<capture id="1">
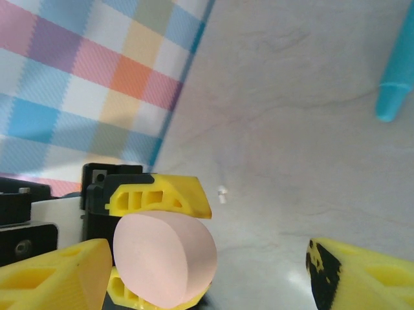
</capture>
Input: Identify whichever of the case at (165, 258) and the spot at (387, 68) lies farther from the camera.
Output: The spot at (387, 68).
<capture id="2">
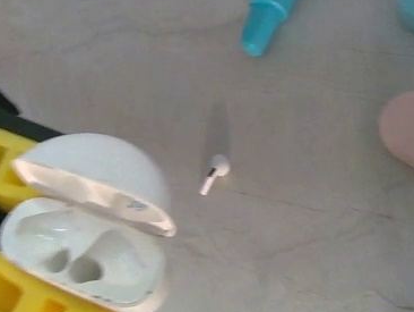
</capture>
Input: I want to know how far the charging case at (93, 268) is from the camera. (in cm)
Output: 11.5cm.
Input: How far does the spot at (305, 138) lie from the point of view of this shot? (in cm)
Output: 31.8cm.
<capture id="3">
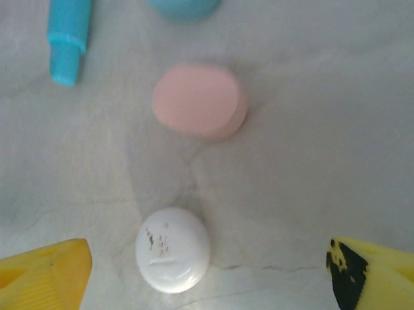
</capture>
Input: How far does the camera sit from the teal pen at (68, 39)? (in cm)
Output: 21.6cm.
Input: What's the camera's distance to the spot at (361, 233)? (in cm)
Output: 12.3cm.
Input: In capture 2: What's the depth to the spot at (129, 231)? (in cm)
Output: 11.8cm.
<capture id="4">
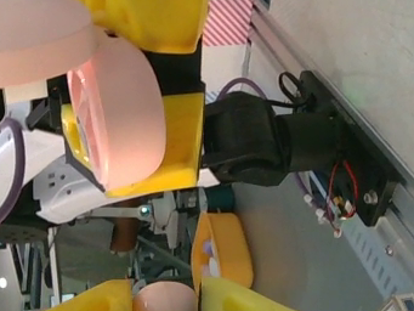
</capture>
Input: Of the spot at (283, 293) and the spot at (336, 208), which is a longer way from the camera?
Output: The spot at (283, 293).
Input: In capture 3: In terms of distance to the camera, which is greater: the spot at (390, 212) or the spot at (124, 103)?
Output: The spot at (124, 103).
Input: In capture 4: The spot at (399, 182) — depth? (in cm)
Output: 43.5cm.
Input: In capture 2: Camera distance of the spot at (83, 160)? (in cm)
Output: 11.0cm.
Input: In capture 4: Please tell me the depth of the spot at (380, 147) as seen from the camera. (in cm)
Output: 45.6cm.
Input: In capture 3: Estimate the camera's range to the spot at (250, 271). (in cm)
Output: 14.4cm.
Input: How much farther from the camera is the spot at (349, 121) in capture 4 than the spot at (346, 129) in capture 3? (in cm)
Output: 36.2cm.
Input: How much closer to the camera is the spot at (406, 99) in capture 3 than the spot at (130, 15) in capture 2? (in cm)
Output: 31.8cm.
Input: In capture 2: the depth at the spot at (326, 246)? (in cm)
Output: 28.6cm.
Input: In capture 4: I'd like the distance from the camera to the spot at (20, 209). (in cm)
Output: 47.9cm.
